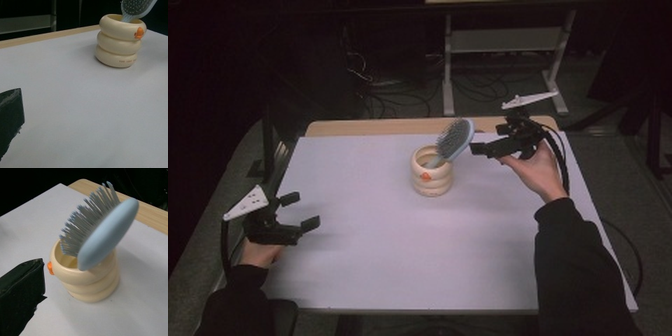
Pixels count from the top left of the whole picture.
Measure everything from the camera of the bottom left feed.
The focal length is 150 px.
Prompt: Does the holder at pixel x=90, y=280 lie farther from the camera than pixel x=28, y=269? Return a boolean.
Response: True

Prompt: Does pixel x=155, y=188 lie farther from the camera than the hairbrush at pixel x=106, y=236? Return a boolean.
Response: True

Prompt: Does pixel x=14, y=218 lie farther from the camera than pixel x=160, y=288? Return a boolean.
Response: True

Prompt: Depth to pixel x=131, y=323, please.
Response: About 23.2 cm from the camera.

Prompt: please estimate depth for pixel x=99, y=311
Response: Its depth is about 25.7 cm.

